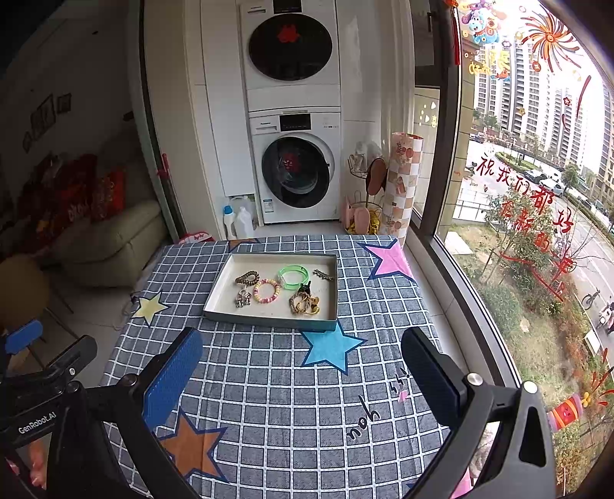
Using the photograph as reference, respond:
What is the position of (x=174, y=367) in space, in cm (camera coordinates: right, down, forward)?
(-5.2, 4.3, 8.0)

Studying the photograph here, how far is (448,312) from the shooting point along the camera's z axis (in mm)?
1072

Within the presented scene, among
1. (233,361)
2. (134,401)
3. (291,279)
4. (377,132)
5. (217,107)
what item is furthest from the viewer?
(377,132)

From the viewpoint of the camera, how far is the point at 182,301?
1.792 feet

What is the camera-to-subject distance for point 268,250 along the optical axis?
0.684m

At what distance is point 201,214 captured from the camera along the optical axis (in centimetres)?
137.4

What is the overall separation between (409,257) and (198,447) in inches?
61.06

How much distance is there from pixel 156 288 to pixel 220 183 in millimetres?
1159

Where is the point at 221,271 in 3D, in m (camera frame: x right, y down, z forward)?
(-0.200, 0.023, 0.579)

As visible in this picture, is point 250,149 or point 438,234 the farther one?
point 250,149

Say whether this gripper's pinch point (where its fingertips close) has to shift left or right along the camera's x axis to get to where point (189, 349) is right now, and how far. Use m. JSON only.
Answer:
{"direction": "left", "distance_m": 0.052}

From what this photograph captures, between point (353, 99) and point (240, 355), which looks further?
point (353, 99)

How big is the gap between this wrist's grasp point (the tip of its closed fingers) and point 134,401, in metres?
0.095

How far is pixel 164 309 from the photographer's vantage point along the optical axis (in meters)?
0.524

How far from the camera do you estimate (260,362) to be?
1.378ft

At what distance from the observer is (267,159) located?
56.63 inches

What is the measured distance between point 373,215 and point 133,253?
62.04 inches

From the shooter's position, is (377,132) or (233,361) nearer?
(233,361)

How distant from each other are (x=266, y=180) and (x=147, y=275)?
1.069 metres

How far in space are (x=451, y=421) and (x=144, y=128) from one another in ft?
5.200

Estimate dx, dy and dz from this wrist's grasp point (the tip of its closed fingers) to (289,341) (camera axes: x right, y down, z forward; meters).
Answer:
(-0.022, 0.123, 0.325)

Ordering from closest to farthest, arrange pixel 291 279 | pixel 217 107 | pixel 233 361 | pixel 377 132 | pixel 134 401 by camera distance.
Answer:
pixel 134 401
pixel 233 361
pixel 291 279
pixel 217 107
pixel 377 132

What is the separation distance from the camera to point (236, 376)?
0.396 meters

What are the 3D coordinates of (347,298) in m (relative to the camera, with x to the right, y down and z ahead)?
(0.108, 0.083, 0.530)

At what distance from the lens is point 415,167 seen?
1.025 meters

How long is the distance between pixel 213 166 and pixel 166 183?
0.325 metres

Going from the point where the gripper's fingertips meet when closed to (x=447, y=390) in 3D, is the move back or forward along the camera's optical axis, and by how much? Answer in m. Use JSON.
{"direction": "back", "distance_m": 0.066}
